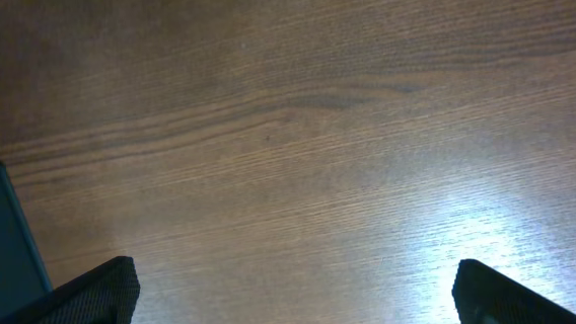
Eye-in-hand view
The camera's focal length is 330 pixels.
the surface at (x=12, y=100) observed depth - 27 centimeters
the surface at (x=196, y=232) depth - 27 centimeters
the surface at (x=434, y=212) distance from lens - 26 centimeters
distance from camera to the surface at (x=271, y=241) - 27 centimeters
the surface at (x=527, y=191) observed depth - 25 centimeters
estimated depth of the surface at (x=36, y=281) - 28 centimeters
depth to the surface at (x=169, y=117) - 26 centimeters
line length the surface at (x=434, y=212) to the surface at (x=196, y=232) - 19 centimeters
